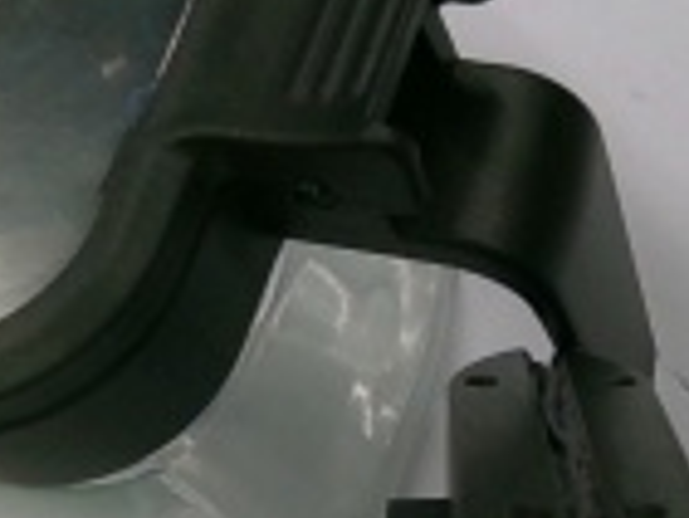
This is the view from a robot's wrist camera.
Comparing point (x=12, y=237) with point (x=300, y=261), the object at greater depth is point (x=300, y=261).
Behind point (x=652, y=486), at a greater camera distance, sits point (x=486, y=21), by 12 centimetres.
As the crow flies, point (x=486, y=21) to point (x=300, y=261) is 6 centimetres.
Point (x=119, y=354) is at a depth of 8 centimetres.
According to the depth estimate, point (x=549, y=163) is 9 centimetres from the camera.
